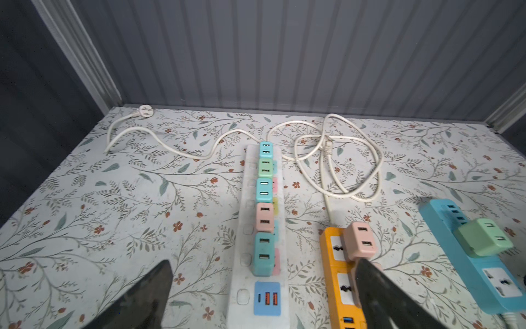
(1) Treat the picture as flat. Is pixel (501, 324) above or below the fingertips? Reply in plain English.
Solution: In the picture, pixel (501, 324) is below the fingertips.
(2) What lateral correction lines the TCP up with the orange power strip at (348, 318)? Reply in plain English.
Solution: Around 10.5 cm to the right.
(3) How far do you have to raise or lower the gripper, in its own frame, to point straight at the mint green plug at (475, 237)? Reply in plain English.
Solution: It's 12.4 cm down.
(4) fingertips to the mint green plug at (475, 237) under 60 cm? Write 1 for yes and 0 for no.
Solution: 1
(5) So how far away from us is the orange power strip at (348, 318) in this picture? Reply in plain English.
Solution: Somewhere near 22.7 cm.
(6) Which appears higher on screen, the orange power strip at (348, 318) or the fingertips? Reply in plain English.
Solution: In the picture, the fingertips appear higher than the orange power strip at (348, 318).
